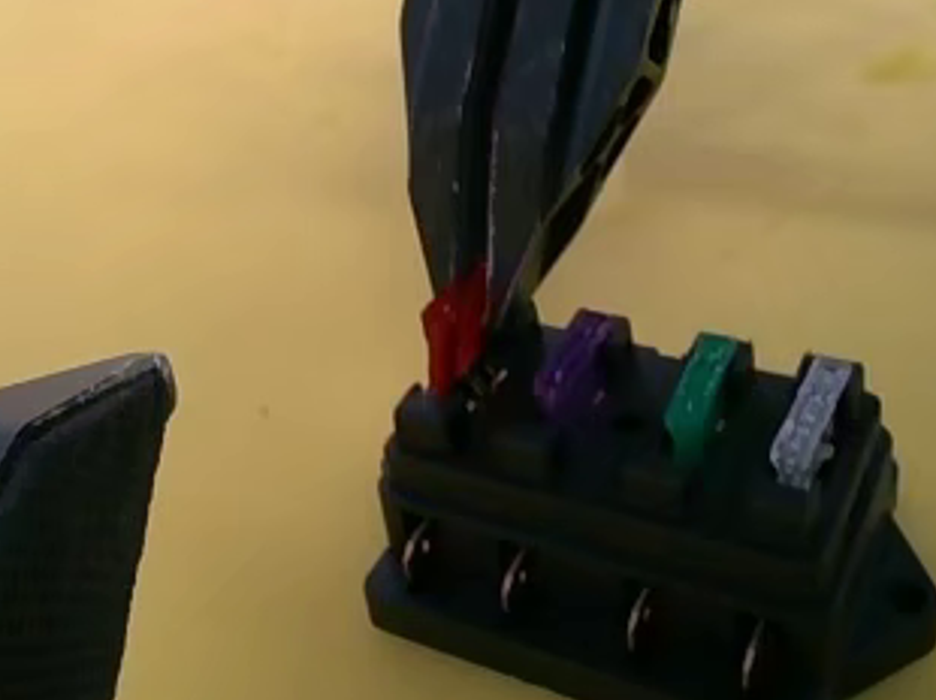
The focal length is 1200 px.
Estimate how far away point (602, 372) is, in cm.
16.9
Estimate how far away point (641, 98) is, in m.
0.16
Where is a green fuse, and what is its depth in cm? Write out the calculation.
Location: (692, 411)
Opposite edges: (676, 456), (723, 338)
Size in the image = sqrt((723 - 676)^2 + (456 - 338)^2) = 127 px
Physical size ≈ 1.8 cm
Depth = focal length * physical size / size in the image = 1200 * 1.8 / 127 = 17.0 cm
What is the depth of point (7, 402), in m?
0.09
